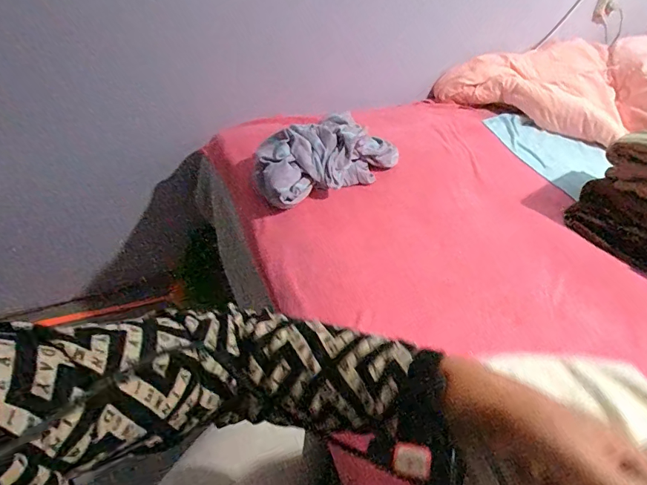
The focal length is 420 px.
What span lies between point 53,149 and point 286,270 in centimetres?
41.7

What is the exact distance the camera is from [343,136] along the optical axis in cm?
83.8

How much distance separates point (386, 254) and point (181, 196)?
1.610ft

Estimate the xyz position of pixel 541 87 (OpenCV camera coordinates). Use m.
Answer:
(0.651, -0.464, 1.170)

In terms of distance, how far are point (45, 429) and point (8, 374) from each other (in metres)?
0.035

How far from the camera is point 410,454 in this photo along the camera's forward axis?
30.1 centimetres

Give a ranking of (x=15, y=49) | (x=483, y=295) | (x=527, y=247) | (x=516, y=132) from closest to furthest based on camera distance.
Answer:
(x=15, y=49)
(x=483, y=295)
(x=527, y=247)
(x=516, y=132)

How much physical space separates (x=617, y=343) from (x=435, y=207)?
1.321 feet

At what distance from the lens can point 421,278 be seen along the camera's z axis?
0.680 metres

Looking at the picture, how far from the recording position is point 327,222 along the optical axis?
761mm

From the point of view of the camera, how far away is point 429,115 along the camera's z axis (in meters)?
1.181

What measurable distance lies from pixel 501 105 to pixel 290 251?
2.940 ft

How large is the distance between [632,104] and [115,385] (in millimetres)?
1399

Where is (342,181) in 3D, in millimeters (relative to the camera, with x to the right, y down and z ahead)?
(43, -126, 861)

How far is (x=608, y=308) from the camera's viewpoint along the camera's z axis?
0.661 m

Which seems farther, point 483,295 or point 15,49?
point 483,295

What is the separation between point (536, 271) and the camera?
711 millimetres

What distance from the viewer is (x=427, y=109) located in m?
1.217

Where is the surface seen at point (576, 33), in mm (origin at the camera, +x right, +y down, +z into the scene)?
(904, -747, 1379)

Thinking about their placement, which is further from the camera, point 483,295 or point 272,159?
point 272,159

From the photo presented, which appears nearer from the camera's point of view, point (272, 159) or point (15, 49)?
point (15, 49)

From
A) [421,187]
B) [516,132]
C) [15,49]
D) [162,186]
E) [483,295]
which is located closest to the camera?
[15,49]

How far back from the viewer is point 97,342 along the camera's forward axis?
0.940ft
